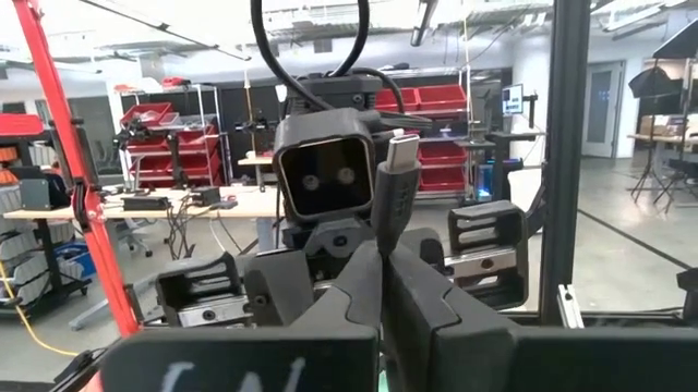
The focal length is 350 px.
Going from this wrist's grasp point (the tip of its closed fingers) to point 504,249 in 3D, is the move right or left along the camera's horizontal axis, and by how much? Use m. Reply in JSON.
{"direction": "right", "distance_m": 0.067}

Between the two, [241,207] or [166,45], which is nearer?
[241,207]

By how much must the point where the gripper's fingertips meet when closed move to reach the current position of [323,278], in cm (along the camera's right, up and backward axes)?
(-2.4, -2.1, -6.8)

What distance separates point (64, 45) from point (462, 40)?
526.8cm

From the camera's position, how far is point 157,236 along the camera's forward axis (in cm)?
395.3

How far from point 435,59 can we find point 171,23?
339.3 cm

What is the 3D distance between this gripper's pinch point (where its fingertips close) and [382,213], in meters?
0.025

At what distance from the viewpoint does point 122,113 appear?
15.834 feet

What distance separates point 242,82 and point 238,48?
0.545 m

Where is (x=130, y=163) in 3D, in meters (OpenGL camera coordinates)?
(-2.788, 0.442, -4.412)

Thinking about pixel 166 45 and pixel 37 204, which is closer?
pixel 37 204

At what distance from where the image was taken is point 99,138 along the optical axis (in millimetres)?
4713

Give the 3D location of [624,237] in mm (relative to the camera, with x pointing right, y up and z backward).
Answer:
(2645, -379, -3390)

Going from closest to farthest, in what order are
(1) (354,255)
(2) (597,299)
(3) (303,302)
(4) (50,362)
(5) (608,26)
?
(1) (354,255) → (3) (303,302) → (4) (50,362) → (2) (597,299) → (5) (608,26)

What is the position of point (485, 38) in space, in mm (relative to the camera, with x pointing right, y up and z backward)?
(1741, 2084, -4554)

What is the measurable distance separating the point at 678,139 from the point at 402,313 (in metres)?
5.471

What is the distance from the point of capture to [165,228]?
13.788ft

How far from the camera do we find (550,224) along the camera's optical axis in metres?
0.522

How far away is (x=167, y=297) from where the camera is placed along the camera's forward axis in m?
0.170

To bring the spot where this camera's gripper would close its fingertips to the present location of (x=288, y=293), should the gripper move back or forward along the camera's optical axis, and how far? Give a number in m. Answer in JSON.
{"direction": "forward", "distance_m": 0.042}

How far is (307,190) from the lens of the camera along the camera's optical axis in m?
0.179

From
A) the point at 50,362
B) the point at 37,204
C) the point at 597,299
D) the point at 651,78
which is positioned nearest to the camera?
the point at 50,362

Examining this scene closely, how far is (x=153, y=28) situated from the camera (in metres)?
4.562

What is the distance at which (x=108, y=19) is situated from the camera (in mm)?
4203

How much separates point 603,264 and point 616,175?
2.379m

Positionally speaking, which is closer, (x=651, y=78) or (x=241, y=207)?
(x=241, y=207)

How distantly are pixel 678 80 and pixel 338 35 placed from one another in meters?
4.074
